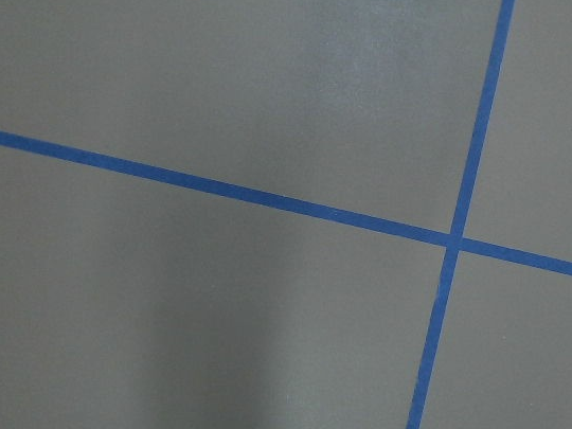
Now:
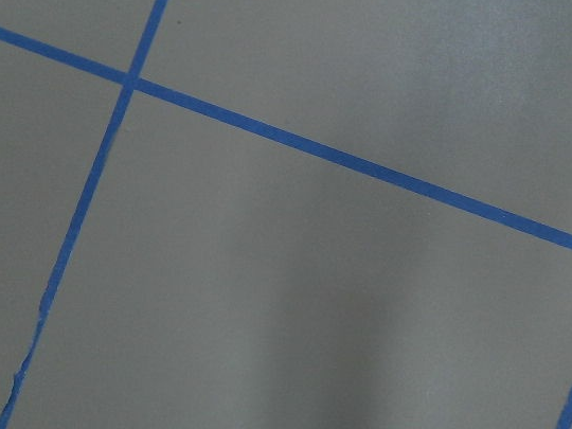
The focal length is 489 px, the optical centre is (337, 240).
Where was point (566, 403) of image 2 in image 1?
[417, 381]
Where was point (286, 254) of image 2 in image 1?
[123, 282]
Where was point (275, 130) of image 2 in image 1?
[92, 154]
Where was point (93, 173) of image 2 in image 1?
out of view
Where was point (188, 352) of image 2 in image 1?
[28, 402]
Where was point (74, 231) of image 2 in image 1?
out of view
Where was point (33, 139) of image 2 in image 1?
out of view
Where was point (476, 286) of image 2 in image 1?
[319, 285]
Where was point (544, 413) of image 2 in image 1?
[399, 395]
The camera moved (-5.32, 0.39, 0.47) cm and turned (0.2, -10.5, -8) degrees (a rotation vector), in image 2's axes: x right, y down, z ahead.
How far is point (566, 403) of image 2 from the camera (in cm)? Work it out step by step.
In image 1: (417, 381)
Lens distortion: small
With the camera's turn undone = (417, 381) rotated by (-0.2, 10.5, 8) degrees = (491, 406)
Shift in x = 491 - 566 = -75 px
Pixels from centre = 491 - 337 = 154 px
Depth = (focal length × move right - pixels from centre × move ahead) / shift = (489 × (-5.32) - 154 × 0.47) / (-75) = (-2601.48 - 72.38) / (-75) = -2673.86 / (-75) = 35.7 cm
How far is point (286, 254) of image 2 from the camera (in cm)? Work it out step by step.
In image 1: (123, 282)
Lens distortion: small
With the camera's turn undone = (123, 282) rotated by (-0.2, 10.5, 8) degrees = (219, 259)
Shift in x = 219 - 286 = -67 px
Pixels from centre = 219 - 337 = -118 px
Depth = (focal length × move right - pixels from centre × move ahead) / shift = (489 × (-5.32) - (-118) × 0.47) / (-67) = (-2601.48 - (-55.46)) / (-67) = -2546.02 / (-67) = 38.0 cm
